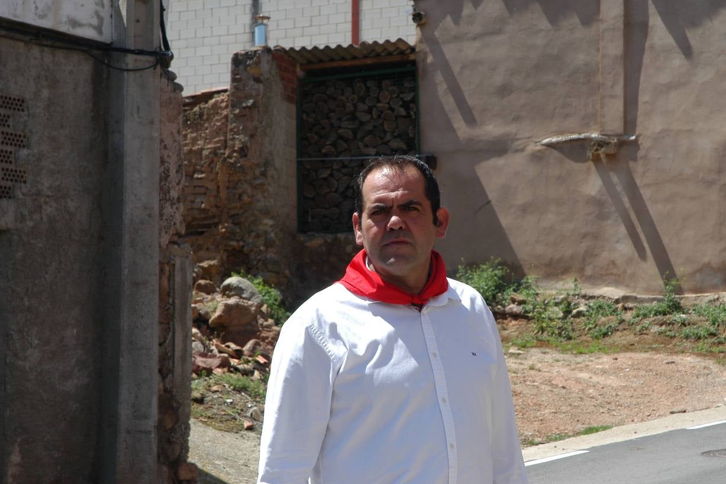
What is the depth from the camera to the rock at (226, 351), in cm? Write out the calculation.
Opposite edges: (214, 345), (237, 354)
Physical size parallel to the image plane ≈ 26.2 cm
Size in the image = √((237 - 214)² + (354 - 345)²) = 25 px
Focal length ≈ 980 px
Depth = focal length · physical size / size in the image = 980 · 26.2 / 25 = 1027.0 cm
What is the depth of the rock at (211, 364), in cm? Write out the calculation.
Opposite edges: (192, 364), (230, 363)
Physical size parallel to the image plane ≈ 37.5 cm
Size in the image = √((230 - 192)² + (364 - 363)²) = 38 px
Depth = focal length · physical size / size in the image = 980 · 37.5 / 38 = 967.1 cm
